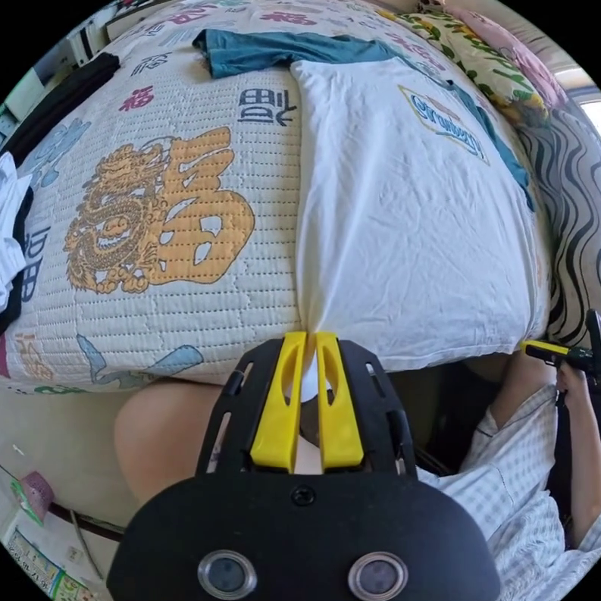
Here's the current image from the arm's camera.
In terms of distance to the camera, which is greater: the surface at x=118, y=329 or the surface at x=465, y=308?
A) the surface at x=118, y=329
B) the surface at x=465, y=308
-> B)
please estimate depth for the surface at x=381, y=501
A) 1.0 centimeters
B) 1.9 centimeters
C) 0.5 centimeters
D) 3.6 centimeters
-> D)
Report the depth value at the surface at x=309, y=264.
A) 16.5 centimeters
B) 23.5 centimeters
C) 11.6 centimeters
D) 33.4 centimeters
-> A)
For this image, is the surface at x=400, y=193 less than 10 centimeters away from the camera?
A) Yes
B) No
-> B)
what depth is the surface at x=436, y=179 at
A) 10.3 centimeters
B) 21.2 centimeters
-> B)
